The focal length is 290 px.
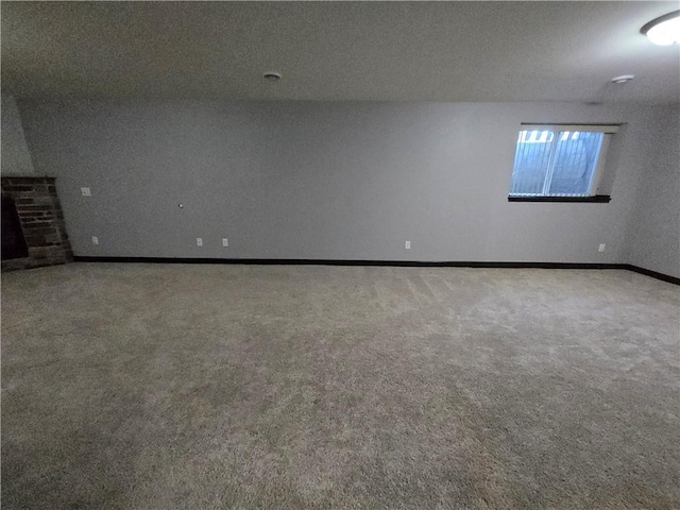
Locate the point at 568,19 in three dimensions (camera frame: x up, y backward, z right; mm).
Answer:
(1345, -1640, 1308)

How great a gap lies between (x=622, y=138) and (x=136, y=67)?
219 inches

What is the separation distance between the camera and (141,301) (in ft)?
9.68

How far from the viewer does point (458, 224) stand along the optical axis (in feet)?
13.2

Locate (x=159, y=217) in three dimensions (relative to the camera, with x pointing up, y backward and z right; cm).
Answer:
(53, -403, -253)

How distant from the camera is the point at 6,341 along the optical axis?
2207 mm

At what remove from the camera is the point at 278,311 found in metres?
2.76

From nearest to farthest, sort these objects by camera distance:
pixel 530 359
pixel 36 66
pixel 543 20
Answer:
pixel 543 20, pixel 530 359, pixel 36 66

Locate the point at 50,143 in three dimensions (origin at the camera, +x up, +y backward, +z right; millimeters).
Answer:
(1453, -3756, -3790)

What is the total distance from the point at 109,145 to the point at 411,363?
452cm

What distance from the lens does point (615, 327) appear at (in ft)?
8.31

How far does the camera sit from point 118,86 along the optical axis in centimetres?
305

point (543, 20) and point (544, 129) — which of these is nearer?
point (543, 20)

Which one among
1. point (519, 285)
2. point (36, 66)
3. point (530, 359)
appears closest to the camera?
point (530, 359)

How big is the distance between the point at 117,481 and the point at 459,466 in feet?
4.92

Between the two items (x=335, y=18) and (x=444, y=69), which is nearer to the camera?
(x=335, y=18)

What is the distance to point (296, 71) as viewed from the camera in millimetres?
2523

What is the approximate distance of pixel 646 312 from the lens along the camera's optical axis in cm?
280

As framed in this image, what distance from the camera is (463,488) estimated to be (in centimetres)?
122

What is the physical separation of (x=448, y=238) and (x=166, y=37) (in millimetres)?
3671

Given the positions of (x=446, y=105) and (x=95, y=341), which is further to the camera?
(x=446, y=105)

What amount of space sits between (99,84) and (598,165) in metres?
6.14

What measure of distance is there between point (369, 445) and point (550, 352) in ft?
5.44
